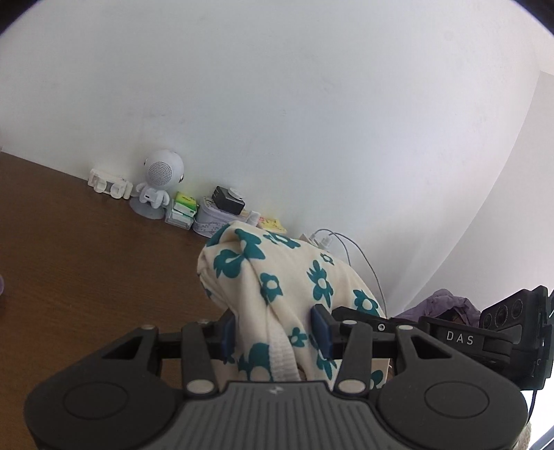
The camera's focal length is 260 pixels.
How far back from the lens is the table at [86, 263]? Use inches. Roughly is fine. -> 10
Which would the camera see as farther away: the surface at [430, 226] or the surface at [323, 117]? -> surface at [430, 226]
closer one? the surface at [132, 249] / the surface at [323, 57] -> surface at [132, 249]
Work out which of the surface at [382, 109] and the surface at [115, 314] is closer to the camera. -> surface at [115, 314]
